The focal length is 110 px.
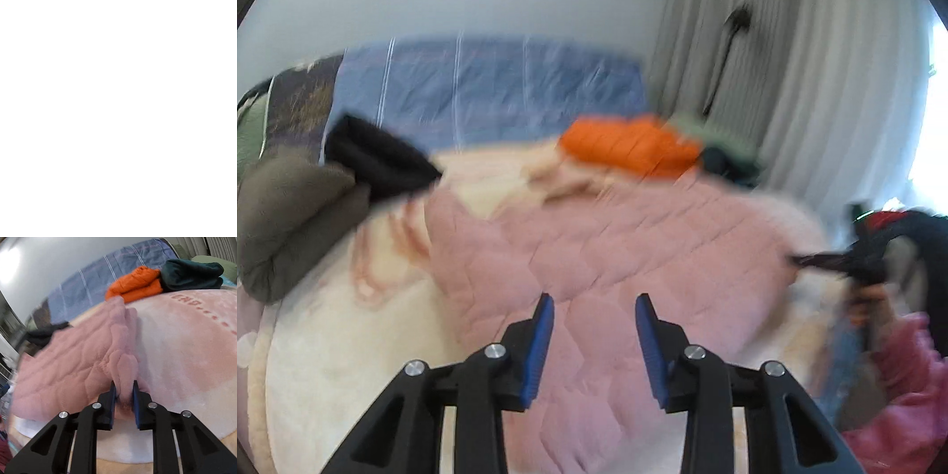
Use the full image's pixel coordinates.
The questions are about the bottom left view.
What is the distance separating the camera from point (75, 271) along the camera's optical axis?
3.166 feet

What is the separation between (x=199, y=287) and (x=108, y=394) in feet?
1.322

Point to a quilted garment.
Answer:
(68, 362)

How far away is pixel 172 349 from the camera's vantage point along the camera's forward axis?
16.5cm

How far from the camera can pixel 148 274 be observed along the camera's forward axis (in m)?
0.300

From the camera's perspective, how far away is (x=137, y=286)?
32.8 centimetres

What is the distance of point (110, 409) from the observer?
7.8 centimetres

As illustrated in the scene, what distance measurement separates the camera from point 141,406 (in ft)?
0.252

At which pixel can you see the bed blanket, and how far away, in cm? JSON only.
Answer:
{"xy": [199, 350], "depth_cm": 13.2}

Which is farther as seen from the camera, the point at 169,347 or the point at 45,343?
the point at 45,343

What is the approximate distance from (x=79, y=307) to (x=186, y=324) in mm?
1094

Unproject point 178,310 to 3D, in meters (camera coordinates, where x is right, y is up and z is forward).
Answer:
(0.128, 0.099, 0.204)

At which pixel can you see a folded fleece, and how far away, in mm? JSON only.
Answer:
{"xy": [191, 276], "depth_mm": 247}

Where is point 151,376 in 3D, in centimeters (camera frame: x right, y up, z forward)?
(4.8, -3.1, 16.2)

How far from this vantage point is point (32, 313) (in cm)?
121.9

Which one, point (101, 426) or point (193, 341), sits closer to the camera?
point (101, 426)

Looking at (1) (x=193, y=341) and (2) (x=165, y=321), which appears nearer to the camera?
(1) (x=193, y=341)

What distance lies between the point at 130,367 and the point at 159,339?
4.42 inches

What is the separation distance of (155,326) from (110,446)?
22.7 cm

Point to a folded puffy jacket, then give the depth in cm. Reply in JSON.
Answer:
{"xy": [136, 284], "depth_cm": 32.4}

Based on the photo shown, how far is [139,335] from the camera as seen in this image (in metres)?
0.225
